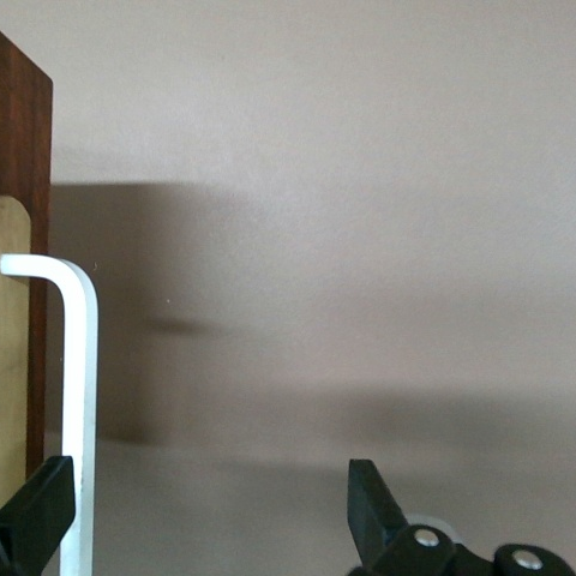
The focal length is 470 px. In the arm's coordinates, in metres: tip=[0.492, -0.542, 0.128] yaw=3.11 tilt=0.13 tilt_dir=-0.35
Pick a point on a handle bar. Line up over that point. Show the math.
Handle bar: at (79, 395)
Spot straight below the gripper: (254, 379)
Error right in the image: about -0.044 m
Error up in the image: about 0.028 m, ignoring height (the point only appears below the landing spot because of the viewpoint)
Image right, in the arm's axes = (cos(yaw), sin(yaw)) = (cos(3.11), sin(3.11)) = (-1.000, 0.032)
Image up, in the arm's axes = (-sin(yaw), cos(yaw)) = (-0.032, -1.000)
Move = error right * image right + error up * image up = -0.044 * (-1.000, 0.032) + 0.028 * (-0.032, -1.000) = (0.043, -0.029) m
New position = tip + move = (0.492, -0.542) + (0.043, -0.029) = (0.535, -0.571) m
Distance to move = sqrt(0.043^2 + (-0.029)^2) = 0.052 m
Already lined up (within 0.02 m)? 0.052 >= 0.02, so no
